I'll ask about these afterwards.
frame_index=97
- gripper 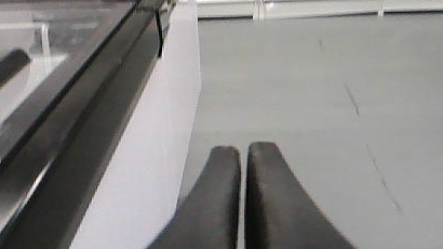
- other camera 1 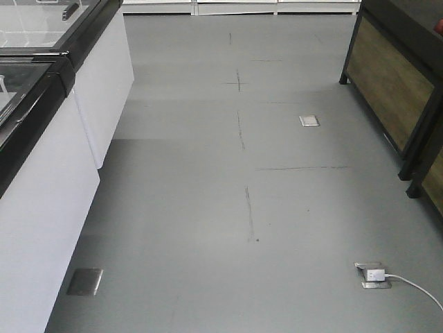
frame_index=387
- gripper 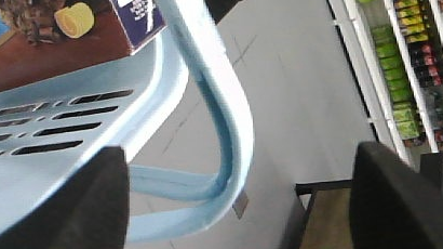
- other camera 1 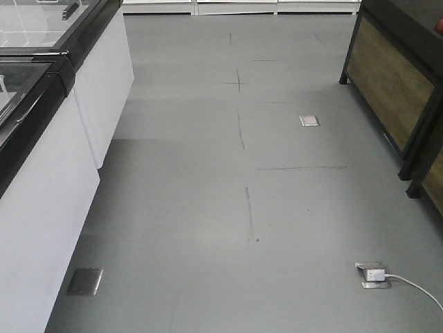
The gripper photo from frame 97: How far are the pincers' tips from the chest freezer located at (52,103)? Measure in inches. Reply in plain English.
From the end effector fingertips to the chest freezer located at (52,103) it is 17.1 in.

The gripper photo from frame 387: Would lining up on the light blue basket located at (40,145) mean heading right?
Nope

